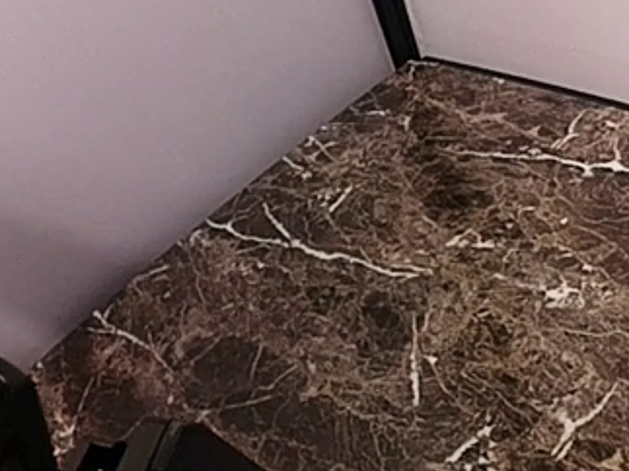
Tell me the distance from the viewpoint to pixel (217, 185). Answer in a sentence.
The camera sees pixel (217, 185) at a depth of 794 mm.
Estimate the camera's range to pixel (20, 211). Answer in a sentence.
In camera coordinates, pixel (20, 211) has a depth of 655 mm.
Next: depth of pixel (515, 92) minus depth of pixel (604, 434). Answer in a sentence.
Taking pixel (604, 434) as the reference, pixel (515, 92) is farther away by 325 mm.
Depth-wise, pixel (248, 335) or pixel (380, 454): which comes first? Answer in a sentence.
Between pixel (248, 335) and pixel (380, 454), the one closer to the camera is pixel (380, 454).
Depth estimate for pixel (466, 322), please. Answer in a sentence.
Pixel (466, 322) has a depth from the camera of 509 mm.
Estimate, in the real 3D scene, the distance from pixel (604, 434) to pixel (20, 211). Answer in a sentence.
Going straight from pixel (604, 434) to pixel (20, 211) covers 582 mm.
